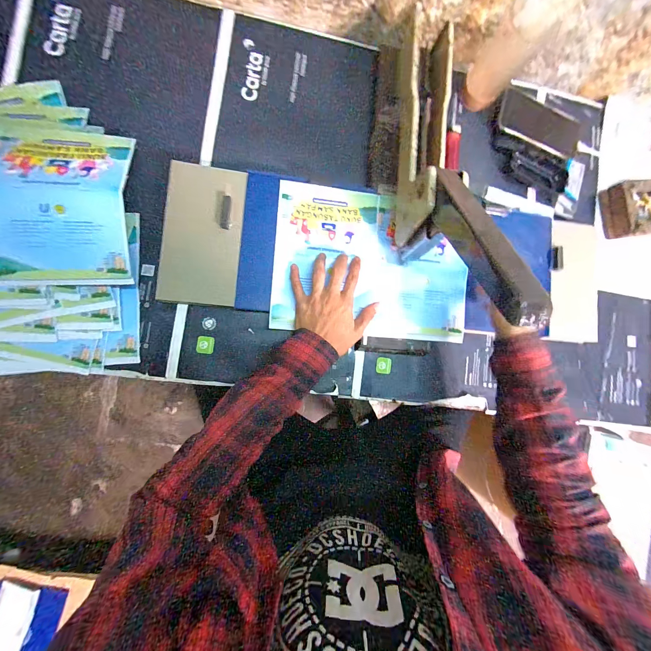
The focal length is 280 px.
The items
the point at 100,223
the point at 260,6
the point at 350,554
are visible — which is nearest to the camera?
the point at 350,554

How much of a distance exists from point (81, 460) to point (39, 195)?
1.329 metres

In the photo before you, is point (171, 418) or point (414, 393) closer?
point (414, 393)

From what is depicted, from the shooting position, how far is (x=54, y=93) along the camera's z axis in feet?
1.383

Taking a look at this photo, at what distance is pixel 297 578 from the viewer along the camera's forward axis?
28.5cm

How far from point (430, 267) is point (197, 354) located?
0.388 metres

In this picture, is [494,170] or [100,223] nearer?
[100,223]

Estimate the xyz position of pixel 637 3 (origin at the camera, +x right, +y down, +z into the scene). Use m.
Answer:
(0.449, -0.463, 0.402)

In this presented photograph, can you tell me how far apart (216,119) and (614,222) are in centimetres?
71.2

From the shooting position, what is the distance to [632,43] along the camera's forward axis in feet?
1.476

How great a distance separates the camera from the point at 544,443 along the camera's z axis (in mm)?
308

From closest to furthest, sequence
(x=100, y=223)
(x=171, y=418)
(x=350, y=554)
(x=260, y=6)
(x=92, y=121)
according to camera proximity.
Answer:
(x=350, y=554) → (x=100, y=223) → (x=92, y=121) → (x=260, y=6) → (x=171, y=418)

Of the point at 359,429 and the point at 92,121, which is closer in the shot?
the point at 92,121

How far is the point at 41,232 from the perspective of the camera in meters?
0.344

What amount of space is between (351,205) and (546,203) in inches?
14.45

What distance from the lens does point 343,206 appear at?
0.436 m

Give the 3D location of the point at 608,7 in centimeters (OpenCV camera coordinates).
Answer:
(41.6, -46.8, 41.2)

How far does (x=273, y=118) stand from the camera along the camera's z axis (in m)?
0.469

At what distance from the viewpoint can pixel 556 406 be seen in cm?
30.7

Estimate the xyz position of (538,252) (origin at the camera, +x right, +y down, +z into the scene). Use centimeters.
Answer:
(36.6, -12.6, 48.1)

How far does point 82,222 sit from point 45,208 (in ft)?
0.139

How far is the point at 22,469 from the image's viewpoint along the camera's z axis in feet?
3.735

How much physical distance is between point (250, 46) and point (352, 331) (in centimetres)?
50.3
